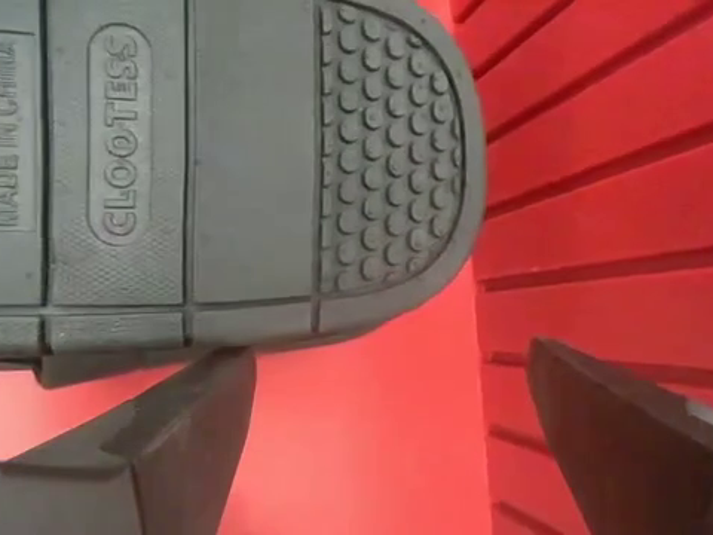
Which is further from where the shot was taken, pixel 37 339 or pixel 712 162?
pixel 712 162

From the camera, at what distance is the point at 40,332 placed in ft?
0.271

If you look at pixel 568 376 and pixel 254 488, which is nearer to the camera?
pixel 568 376

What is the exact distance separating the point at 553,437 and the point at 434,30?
0.088m

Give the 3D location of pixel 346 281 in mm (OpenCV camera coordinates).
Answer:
(-2, 3, 97)

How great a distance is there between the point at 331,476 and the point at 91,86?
0.523 feet

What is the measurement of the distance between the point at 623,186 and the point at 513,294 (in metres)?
0.063

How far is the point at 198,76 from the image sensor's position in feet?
0.297

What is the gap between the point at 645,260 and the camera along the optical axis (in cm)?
14.3

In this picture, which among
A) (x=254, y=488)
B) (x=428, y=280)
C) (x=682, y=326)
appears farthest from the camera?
(x=254, y=488)

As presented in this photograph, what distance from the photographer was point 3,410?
0.154m

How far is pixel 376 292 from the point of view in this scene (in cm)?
10.0

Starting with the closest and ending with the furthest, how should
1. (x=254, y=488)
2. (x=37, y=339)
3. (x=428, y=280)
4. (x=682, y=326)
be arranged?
1. (x=37, y=339)
2. (x=428, y=280)
3. (x=682, y=326)
4. (x=254, y=488)

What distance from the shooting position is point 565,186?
0.172m

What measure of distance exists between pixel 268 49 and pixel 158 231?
41mm

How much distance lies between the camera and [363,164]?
0.323 feet

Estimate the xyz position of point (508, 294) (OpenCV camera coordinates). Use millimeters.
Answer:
(63, 11, 200)

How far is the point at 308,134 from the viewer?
9.6 cm

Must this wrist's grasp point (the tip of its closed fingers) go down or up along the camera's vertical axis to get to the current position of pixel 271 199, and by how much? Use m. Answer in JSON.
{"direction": "up", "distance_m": 0.032}

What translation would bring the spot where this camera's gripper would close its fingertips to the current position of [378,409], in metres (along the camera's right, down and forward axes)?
(-0.001, 0.040, 0.090)

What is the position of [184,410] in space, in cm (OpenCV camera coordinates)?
(-2.5, 2.1, 6.9)

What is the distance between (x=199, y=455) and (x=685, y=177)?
0.140 metres

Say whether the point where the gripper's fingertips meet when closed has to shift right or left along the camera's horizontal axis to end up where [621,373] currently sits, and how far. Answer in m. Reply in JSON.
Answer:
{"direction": "right", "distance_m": 0.038}

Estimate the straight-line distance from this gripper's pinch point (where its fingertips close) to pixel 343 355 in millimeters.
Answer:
91

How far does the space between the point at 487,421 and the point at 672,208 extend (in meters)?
0.119

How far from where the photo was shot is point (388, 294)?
0.100 metres

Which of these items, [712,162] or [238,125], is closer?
[238,125]
